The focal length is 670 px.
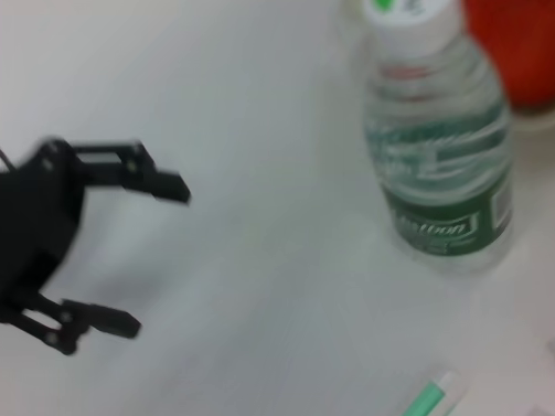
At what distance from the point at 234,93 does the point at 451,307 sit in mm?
221

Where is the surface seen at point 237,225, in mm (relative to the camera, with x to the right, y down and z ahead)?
(-25, 11, 415)

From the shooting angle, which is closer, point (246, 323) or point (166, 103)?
point (246, 323)

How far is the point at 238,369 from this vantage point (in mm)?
364

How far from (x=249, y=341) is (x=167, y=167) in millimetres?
148

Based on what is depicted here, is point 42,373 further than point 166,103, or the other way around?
point 166,103

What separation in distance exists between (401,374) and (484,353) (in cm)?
4.2

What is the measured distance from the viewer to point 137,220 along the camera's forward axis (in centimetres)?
44.2

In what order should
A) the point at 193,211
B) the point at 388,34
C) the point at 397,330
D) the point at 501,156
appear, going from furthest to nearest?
the point at 193,211
the point at 397,330
the point at 501,156
the point at 388,34

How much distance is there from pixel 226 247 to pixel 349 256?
0.077 m

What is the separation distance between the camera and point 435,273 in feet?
1.181

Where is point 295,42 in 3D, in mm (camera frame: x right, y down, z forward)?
(13, -120, 486)

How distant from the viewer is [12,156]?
0.513 m

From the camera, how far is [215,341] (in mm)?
377

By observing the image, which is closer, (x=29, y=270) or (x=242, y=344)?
(x=29, y=270)

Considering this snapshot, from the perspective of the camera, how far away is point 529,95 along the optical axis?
1.189 feet

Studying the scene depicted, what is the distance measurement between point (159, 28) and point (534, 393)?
0.388 metres

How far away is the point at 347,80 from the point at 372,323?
0.577ft

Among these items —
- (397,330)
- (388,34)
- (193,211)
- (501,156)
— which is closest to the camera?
(388,34)

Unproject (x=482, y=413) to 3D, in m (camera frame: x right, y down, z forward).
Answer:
(0.096, 0.096, 0.317)

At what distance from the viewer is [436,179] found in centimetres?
28.0

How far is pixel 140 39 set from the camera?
1.775 ft

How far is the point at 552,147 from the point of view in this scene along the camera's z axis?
37.9cm
